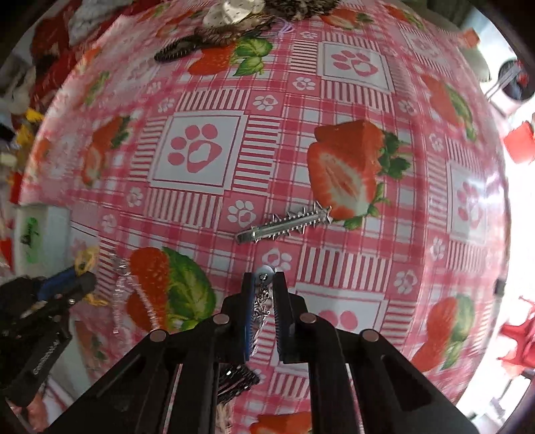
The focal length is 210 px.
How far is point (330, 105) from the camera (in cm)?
13.7
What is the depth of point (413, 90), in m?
0.127
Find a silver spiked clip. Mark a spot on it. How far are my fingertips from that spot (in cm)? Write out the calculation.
Where the fingertips would meet: pixel (263, 284), depth ≈ 12.9 cm
Silver spiked clip: pixel (279, 226), depth ≈ 13.2 cm
Ahead = object depth − fingertip depth = 13.2 − 12.9 = 0.3 cm
Right of the fingertips ≈ 1.0 cm
Down from the fingertips ≈ -3.7 cm
Distance = √(ahead² + right² + down²) = √(0.3² + 1.0² + (-3.7)²) = 3.8 cm
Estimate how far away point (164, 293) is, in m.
0.140
